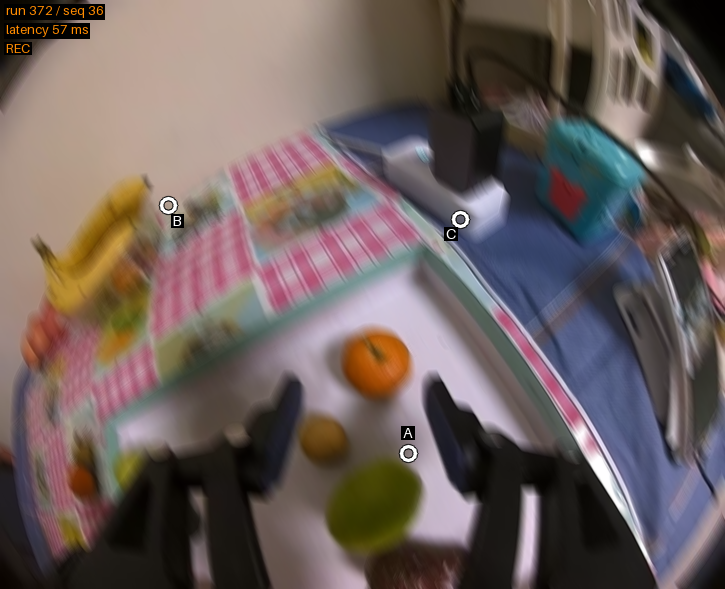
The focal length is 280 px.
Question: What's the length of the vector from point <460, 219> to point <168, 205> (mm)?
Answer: 408 mm

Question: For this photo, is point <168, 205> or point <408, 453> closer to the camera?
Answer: point <408, 453>

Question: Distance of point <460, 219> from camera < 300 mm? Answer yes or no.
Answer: yes

